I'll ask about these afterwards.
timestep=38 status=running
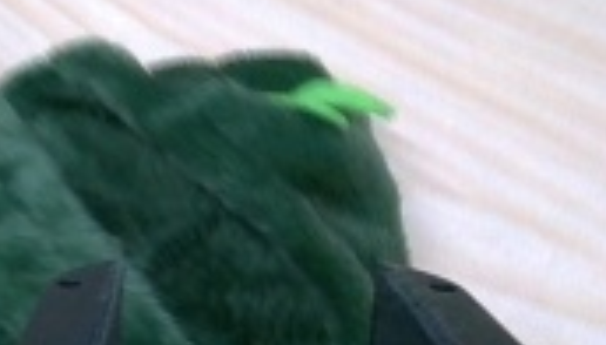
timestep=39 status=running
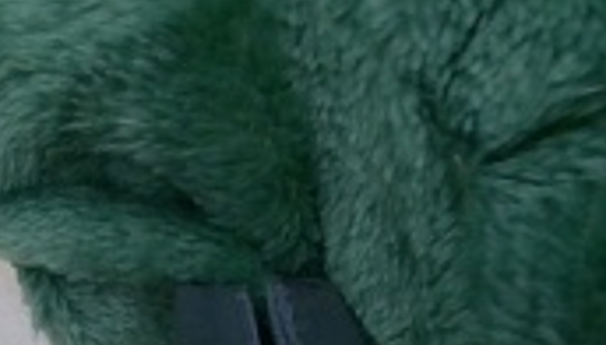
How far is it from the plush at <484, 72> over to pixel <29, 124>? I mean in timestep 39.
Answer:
0.056 meters.
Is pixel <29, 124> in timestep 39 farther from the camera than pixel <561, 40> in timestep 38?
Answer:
No.
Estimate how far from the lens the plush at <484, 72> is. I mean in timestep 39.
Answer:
0.094 meters.
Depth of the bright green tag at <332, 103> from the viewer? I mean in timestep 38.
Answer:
0.174 meters.
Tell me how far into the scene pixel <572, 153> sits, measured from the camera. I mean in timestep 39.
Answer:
0.092 meters.
